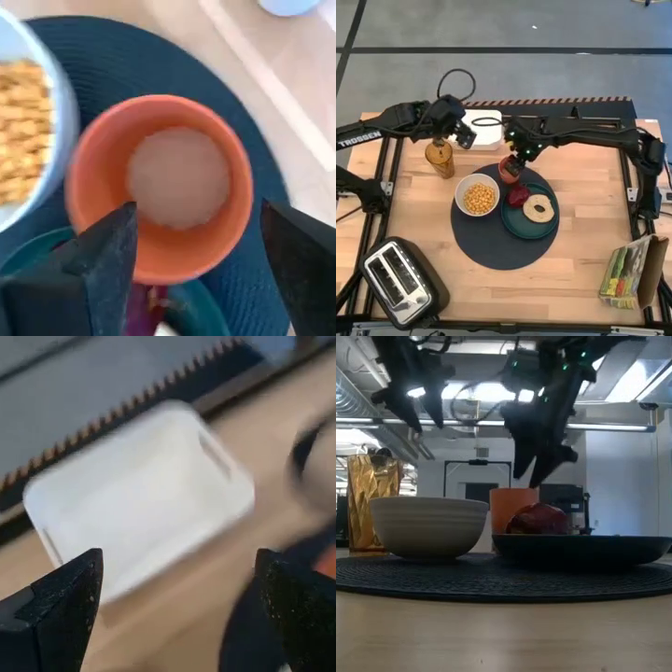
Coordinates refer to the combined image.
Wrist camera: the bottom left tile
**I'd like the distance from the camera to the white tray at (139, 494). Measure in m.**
Looking through the camera, the white tray at (139, 494) is about 0.378 m away.

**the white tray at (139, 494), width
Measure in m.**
Measured across, the white tray at (139, 494) comes to 0.200 m.

